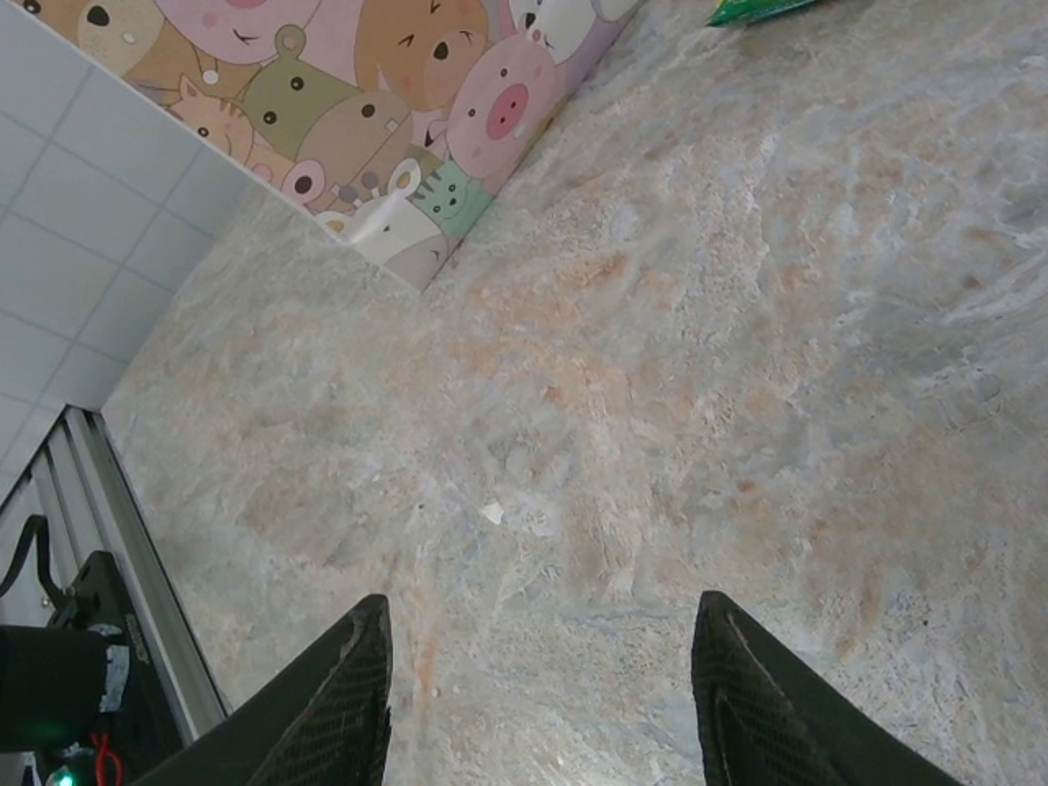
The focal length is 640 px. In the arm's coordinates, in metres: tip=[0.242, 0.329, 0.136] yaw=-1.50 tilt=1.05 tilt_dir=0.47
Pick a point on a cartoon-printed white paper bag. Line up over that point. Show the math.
Cartoon-printed white paper bag: at (411, 99)
Where the gripper would land: (781, 672)
Gap right in the image ~ -0.101 m
Gap up in the image ~ 0.235 m
Image right, in the arm's axes = (cos(yaw), sin(yaw)) = (cos(-1.50), sin(-1.50)) = (0.071, -0.997)
Image up, in the arm's axes = (-sin(yaw), cos(yaw)) = (0.997, 0.071)
Move = gap right * image right + gap up * image up = -0.101 * (0.071, -0.997) + 0.235 * (0.997, 0.071) = (0.227, 0.117) m
Goal = tip + move = (0.242, 0.329) + (0.227, 0.117) = (0.469, 0.446) m
Length of the move = sqrt(0.227**2 + 0.117**2) = 0.255 m
Lined up before moving (within 0.02 m)? 0.255 >= 0.02, so no
